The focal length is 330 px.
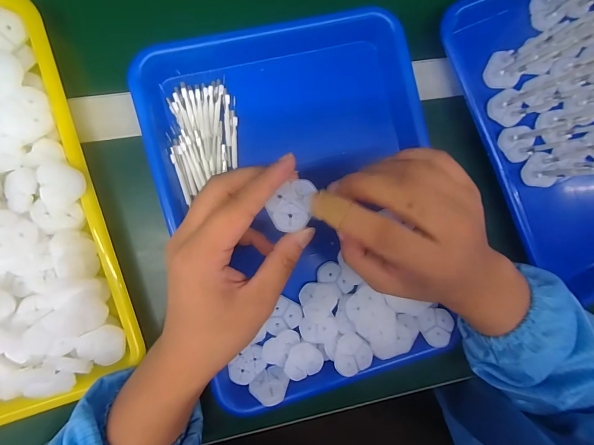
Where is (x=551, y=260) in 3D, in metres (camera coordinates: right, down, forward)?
(0.288, 0.043, 0.381)

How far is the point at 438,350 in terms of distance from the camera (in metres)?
0.325

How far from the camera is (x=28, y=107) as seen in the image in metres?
0.258

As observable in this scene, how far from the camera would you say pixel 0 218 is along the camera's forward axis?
25.5 cm

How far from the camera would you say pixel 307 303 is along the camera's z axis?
0.314 metres

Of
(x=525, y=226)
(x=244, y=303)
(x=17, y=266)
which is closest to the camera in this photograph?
(x=244, y=303)

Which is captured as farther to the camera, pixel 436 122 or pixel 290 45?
pixel 436 122

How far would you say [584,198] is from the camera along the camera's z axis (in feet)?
1.223

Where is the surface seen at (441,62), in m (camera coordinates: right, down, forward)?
(0.147, -0.164, 0.338)

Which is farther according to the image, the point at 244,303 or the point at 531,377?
the point at 531,377

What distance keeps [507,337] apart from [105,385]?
0.325 meters

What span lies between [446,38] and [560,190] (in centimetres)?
20.8

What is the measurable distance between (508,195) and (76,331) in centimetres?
41.2

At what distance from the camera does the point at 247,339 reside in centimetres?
23.1

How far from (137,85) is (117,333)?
21.0 cm

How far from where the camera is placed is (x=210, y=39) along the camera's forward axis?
0.304m

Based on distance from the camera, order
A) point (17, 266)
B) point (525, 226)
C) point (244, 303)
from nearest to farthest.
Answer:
point (244, 303)
point (17, 266)
point (525, 226)

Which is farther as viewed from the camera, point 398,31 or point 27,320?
point 398,31

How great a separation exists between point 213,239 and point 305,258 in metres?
0.142

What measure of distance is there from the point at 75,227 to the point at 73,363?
11.2cm

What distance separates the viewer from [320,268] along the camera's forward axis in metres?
0.326

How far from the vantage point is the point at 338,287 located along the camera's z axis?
0.326 m

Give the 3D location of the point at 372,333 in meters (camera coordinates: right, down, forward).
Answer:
(0.069, 0.101, 0.308)
